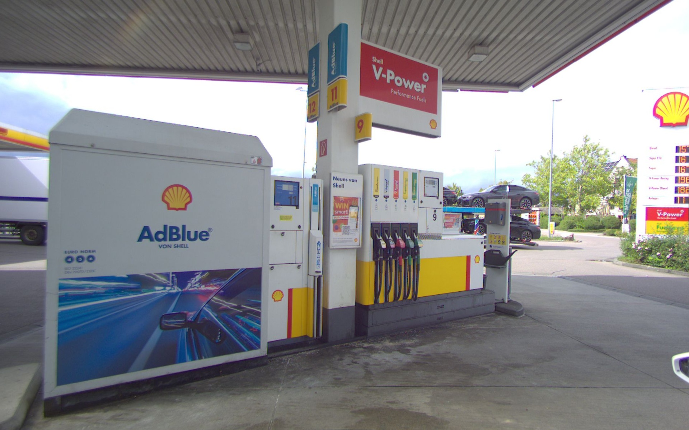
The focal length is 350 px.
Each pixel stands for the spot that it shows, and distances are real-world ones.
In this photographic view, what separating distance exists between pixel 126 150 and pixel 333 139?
2.13 meters

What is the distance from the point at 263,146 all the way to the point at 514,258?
1316cm

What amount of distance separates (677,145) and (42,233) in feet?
66.2

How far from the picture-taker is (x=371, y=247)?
177 inches

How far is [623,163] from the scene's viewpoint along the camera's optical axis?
68.3 m

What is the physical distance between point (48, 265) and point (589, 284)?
10711 millimetres

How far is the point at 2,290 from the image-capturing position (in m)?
7.00

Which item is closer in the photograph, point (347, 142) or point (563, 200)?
point (347, 142)

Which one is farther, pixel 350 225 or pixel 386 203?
pixel 386 203

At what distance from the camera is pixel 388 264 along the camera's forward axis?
4531mm

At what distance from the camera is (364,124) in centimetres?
416

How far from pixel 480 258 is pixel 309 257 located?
3237 millimetres

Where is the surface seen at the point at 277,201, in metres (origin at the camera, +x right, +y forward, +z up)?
(-0.75, 3.83, 0.17)

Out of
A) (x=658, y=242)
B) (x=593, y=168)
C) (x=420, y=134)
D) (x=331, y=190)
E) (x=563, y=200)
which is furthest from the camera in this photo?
(x=563, y=200)

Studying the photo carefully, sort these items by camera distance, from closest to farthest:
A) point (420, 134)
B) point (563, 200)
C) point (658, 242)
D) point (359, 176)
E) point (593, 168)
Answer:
point (359, 176) → point (420, 134) → point (658, 242) → point (593, 168) → point (563, 200)

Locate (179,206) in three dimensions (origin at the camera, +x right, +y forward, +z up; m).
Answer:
(-1.50, 3.15, 0.09)

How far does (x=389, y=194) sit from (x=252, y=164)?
188cm

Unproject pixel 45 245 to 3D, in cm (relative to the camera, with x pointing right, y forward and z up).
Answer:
(-226, 265, -20)

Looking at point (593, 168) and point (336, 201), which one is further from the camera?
point (593, 168)

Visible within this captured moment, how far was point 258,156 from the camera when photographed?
3527 mm

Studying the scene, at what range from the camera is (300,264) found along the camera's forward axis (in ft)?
13.1

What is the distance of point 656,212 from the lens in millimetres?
14810

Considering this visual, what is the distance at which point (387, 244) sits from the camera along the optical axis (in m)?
4.38
